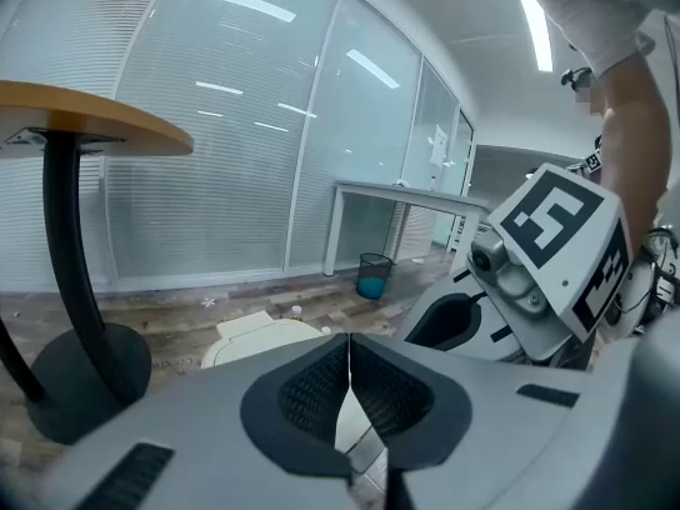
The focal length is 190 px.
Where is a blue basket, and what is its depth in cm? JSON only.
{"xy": [374, 276], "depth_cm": 126.5}
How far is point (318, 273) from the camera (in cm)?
149.0
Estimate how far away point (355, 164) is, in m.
1.412
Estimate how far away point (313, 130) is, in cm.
111.0
